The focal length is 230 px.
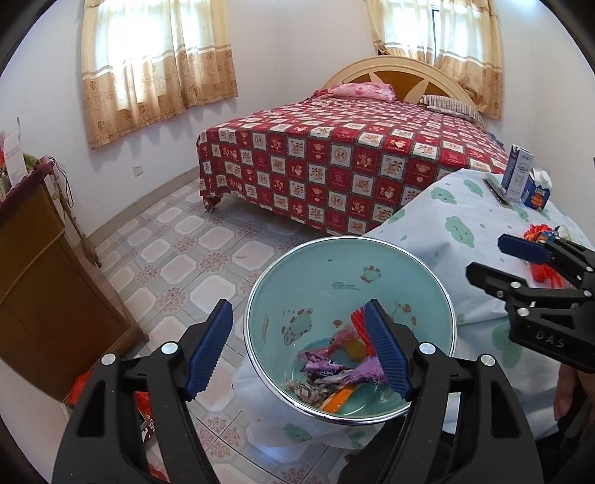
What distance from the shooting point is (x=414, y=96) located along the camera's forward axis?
190.7cm

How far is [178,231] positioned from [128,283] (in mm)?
500

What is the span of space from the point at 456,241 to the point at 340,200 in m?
0.68

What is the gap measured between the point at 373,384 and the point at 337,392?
6.0 cm

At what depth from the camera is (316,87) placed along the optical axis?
8.055 ft

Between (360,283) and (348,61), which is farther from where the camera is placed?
(348,61)

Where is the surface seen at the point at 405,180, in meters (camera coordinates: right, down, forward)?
(0.367, -0.219, 0.699)

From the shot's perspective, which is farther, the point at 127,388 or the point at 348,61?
the point at 348,61

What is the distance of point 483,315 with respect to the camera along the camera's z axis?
0.606 ft

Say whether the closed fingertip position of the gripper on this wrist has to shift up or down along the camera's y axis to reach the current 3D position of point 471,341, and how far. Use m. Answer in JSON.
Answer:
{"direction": "down", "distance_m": 0.078}

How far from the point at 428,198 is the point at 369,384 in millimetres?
345

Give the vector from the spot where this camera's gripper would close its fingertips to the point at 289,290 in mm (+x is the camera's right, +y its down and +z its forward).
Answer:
(-12, 27, 177)

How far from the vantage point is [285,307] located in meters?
0.32

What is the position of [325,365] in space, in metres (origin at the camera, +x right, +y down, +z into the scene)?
(0.044, 0.189, 0.324)

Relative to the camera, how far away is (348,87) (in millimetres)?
1874

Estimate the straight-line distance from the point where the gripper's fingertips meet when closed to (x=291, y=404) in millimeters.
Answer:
92

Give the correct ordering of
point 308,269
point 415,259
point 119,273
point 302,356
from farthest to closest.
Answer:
point 119,273 → point 302,356 → point 308,269 → point 415,259

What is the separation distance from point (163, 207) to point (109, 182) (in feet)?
1.82

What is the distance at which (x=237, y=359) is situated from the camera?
76.1 centimetres

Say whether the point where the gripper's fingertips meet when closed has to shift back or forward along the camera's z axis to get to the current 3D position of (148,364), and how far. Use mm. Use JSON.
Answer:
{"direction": "back", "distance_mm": 71}

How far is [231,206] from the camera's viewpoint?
1.58 m

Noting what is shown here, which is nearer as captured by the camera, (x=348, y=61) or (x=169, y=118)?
(x=169, y=118)

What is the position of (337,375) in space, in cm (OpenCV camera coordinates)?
(6.1, 20.2, 31.1)

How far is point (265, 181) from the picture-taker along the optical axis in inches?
43.17

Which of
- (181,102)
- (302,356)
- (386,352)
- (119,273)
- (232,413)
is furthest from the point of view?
(181,102)

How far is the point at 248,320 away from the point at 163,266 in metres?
1.19

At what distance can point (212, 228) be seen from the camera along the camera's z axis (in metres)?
1.39
